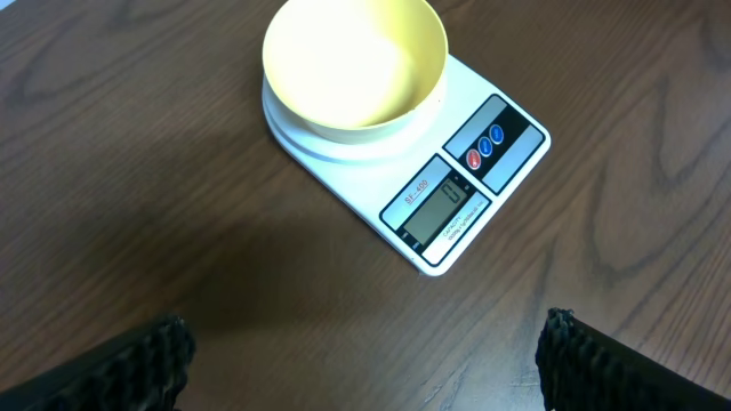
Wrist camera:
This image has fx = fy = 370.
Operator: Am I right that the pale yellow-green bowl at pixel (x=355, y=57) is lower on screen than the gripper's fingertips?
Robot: no
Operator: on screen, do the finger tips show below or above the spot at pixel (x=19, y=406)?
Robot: above
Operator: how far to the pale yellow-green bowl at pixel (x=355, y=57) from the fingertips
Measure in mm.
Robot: 238mm
